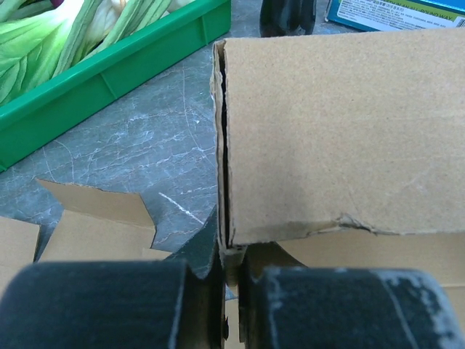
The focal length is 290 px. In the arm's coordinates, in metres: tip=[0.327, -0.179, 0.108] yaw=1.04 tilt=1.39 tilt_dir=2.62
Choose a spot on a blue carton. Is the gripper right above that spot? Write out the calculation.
Blue carton: at (364, 14)
Going straight down, the gripper lands at: (232, 212)
Gap right in the image ≈ 0.151 m
Gap up in the image ≈ 0.272 m
Image right, in the arm's axes = (cos(yaw), sin(yaw)) = (cos(1.04), sin(1.04)) = (0.506, 0.862)
Image up, in the arm's axes = (-sin(yaw), cos(yaw)) = (-0.862, 0.506)
Move = gap right × image right + gap up × image up = 0.151 × (0.506, 0.862) + 0.272 × (-0.862, 0.506) = (-0.158, 0.268) m
Target = tip + move = (0.327, -0.179) + (-0.158, 0.268) = (0.169, 0.089) m
Length of the move = √((-0.158)² + 0.268²) = 0.311 m
Lined up (within 0.02 m)? 0.311 ≥ 0.02, so no
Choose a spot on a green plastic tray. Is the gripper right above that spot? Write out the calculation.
Green plastic tray: at (44, 113)
Going straight down, the gripper lands at: (232, 212)
Gap right in the image ≈ -0.177 m
Gap up in the image ≈ 0.122 m
Image right, in the arm's axes = (cos(yaw), sin(yaw)) = (cos(1.04), sin(1.04)) = (0.506, 0.862)
Image up, in the arm's axes = (-sin(yaw), cos(yaw)) = (-0.862, 0.506)
Move = gap right × image right + gap up × image up = -0.177 × (0.506, 0.862) + 0.122 × (-0.862, 0.506) = (-0.195, -0.091) m
Target = tip + move = (0.327, -0.179) + (-0.195, -0.091) = (0.132, -0.270) m
Length of the move = √((-0.195)² + (-0.091)²) = 0.215 m
Lined up (within 0.02 m)? 0.215 ≥ 0.02, so no
